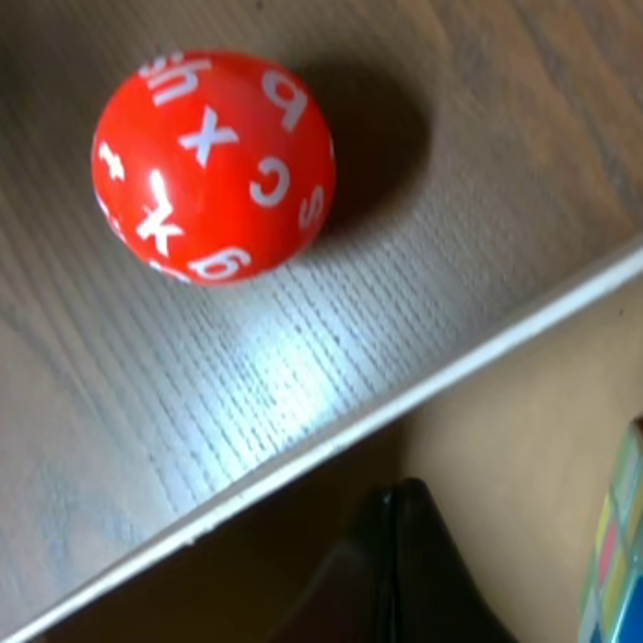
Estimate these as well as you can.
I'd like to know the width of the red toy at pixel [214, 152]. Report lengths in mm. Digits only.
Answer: 60
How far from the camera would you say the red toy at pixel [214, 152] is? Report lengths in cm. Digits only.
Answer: 14
